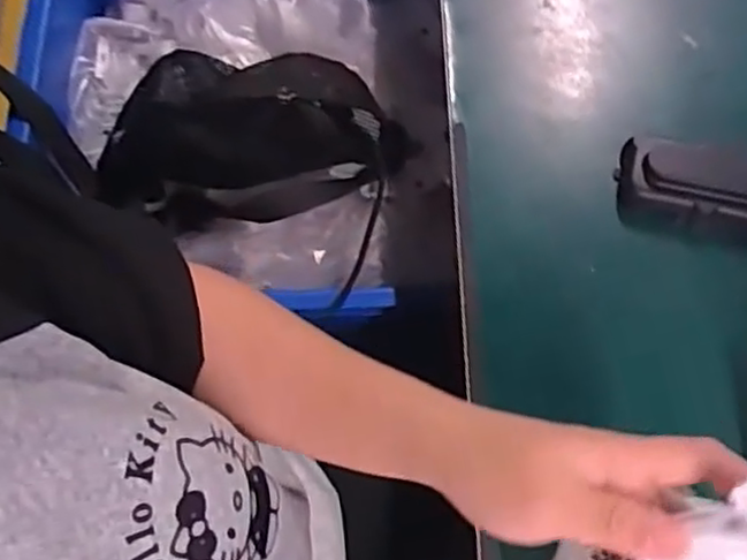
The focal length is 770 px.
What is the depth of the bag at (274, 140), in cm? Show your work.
Edges: (106, 142), (413, 152)
Real size ≈ 27.1 cm
Size in the image = sqrt((413 - 106)^2 + (152 - 142)^2) = 307 px
Depth = focal length * real size / size in the image = 770 * 27.1 / 307 = 68.0 cm
